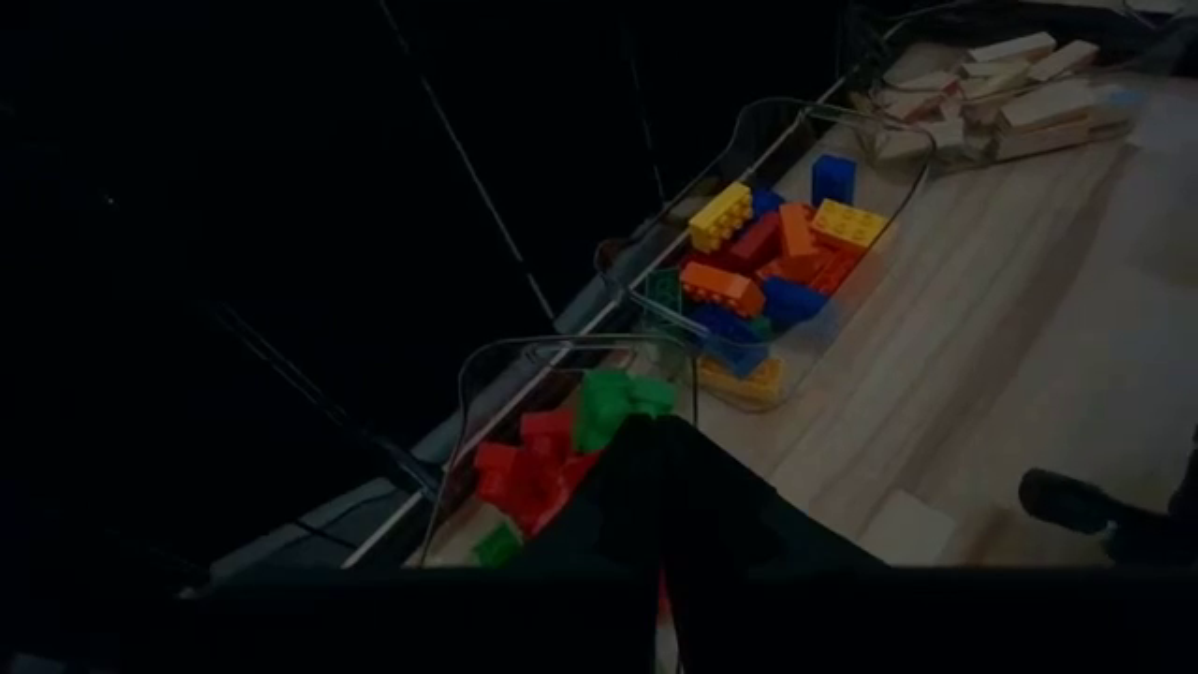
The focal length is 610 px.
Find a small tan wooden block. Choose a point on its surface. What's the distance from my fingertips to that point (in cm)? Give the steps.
Where the fingertips would meet: pixel (659, 449), depth ≈ 11.0 cm
Small tan wooden block: pixel (1075, 55), depth ≈ 60.8 cm
Forward = object depth - fingertip depth = 60.8 - 11.0 = 49.8 cm
Right of the fingertips ≈ 46.8 cm
Down from the fingertips ≈ -31.2 cm
Total distance = √(forward² + right² + down²) = √(49.8² + 46.8² + (-31.2)²) = 75.1 cm
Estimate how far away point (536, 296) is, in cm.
172.4
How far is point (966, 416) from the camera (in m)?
0.439
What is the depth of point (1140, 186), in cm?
53.0
